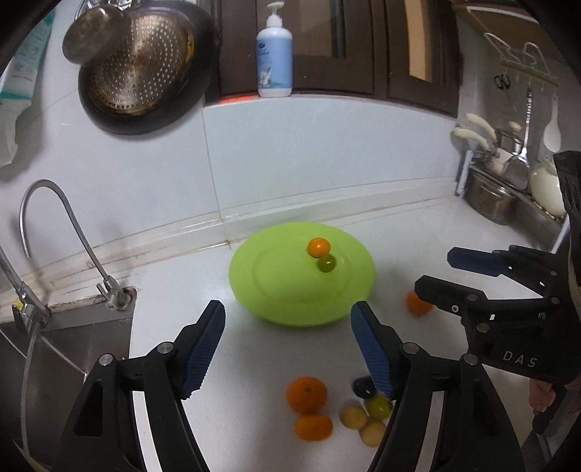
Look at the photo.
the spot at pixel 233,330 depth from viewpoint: 264 mm
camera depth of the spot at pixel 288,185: 399 mm
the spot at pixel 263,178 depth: 375 mm
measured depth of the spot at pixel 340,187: 439 mm
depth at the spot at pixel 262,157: 351 mm
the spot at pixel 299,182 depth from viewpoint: 404 mm
